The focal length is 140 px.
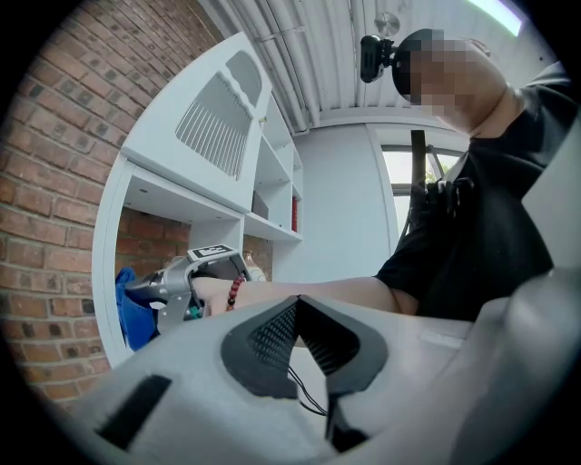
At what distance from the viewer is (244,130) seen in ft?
1.102

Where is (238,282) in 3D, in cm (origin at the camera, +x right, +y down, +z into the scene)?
(-6.5, 6.1, 14.8)

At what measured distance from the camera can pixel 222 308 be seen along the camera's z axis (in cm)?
12.4

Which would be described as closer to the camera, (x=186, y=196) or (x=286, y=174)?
(x=186, y=196)

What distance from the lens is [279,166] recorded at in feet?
2.164

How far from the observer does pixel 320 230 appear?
132.3cm

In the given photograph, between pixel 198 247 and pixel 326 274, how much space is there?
43.71 inches

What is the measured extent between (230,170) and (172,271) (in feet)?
0.850

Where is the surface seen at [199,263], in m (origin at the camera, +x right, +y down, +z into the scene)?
(-0.114, 0.040, 0.145)

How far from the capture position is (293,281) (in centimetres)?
101.0

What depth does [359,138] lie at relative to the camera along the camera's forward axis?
54.11 inches

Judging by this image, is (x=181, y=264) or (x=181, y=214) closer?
(x=181, y=264)

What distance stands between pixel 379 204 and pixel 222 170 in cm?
136.6

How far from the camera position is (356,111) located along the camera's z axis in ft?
4.310

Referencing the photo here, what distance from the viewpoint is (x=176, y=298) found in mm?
110

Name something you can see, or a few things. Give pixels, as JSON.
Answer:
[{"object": "cloth", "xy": [134, 310]}]

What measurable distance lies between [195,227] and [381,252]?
1.371 meters

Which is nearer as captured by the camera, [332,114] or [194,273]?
[194,273]
